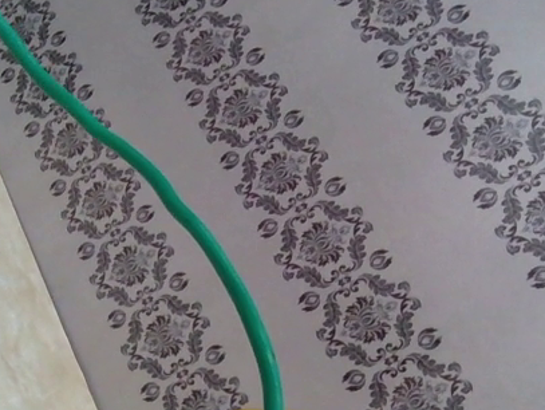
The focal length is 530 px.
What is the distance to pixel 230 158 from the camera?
0.40m

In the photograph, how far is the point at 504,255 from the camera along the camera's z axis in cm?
33.8

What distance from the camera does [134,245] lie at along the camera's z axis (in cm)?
39.8

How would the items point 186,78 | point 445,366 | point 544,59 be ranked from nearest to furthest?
1. point 445,366
2. point 544,59
3. point 186,78

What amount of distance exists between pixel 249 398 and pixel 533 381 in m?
0.18

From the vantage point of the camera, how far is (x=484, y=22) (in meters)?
0.37

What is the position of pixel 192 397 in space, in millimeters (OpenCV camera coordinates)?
(-57, 136, 363)

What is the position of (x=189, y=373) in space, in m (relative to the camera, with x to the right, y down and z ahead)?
(-0.059, 0.120, 0.367)

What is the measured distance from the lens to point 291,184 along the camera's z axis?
38.1 cm

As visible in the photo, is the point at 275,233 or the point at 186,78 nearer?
the point at 275,233

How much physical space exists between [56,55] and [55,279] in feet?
0.63

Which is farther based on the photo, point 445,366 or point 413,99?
point 413,99

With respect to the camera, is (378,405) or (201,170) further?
(201,170)

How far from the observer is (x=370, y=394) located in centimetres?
33.8

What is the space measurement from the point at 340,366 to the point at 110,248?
194 mm

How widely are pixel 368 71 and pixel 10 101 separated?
0.992ft

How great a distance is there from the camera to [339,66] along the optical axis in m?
0.39

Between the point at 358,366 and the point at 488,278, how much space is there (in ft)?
0.33

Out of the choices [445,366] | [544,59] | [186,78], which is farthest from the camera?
[186,78]

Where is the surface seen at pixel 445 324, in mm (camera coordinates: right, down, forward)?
(111, 77, 337)

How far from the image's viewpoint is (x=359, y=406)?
33.7 cm

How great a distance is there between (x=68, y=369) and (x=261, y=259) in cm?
16.1

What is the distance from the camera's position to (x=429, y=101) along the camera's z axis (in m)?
0.37
